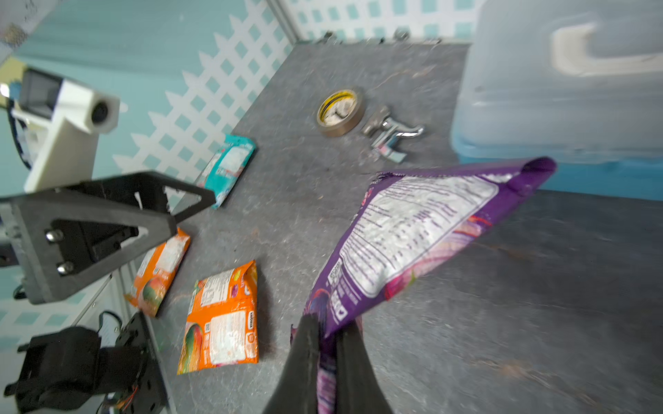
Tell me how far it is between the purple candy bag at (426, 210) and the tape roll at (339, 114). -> 38.2cm
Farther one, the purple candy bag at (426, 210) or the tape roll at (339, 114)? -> the tape roll
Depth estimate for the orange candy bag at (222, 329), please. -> 34.0cm
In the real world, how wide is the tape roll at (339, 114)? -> 9.8cm
